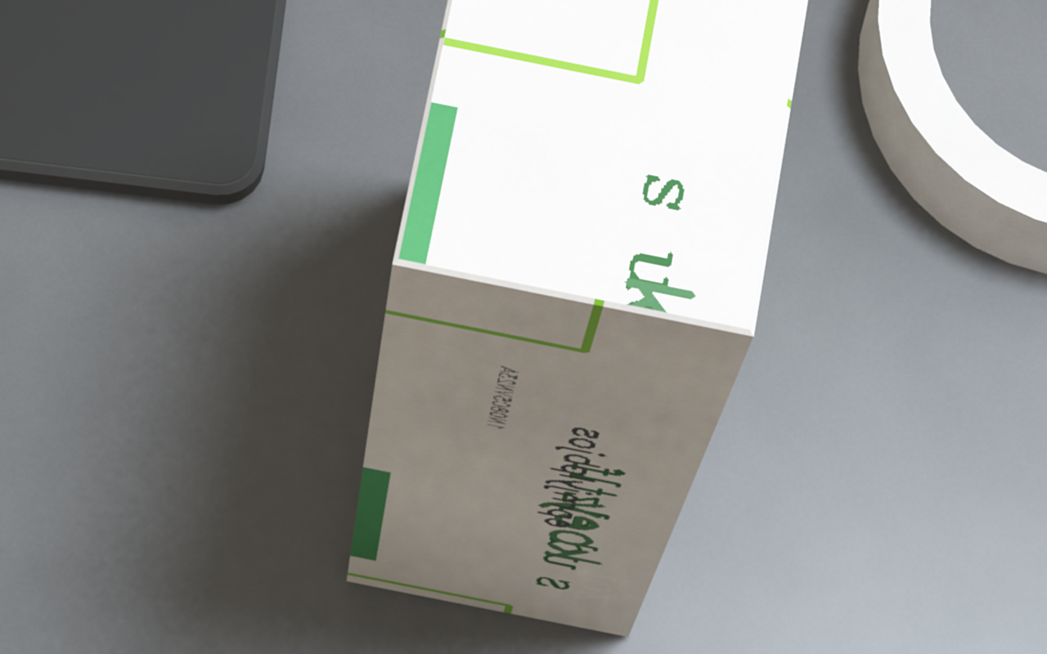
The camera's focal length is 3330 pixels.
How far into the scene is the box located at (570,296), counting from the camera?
Somewhere near 54.2 cm.
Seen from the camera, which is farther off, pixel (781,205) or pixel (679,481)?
Pixel (781,205) sits farther back.
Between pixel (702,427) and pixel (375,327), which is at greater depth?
Pixel (375,327) is the more distant one.
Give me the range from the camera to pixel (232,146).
It's about 72.2 cm away.
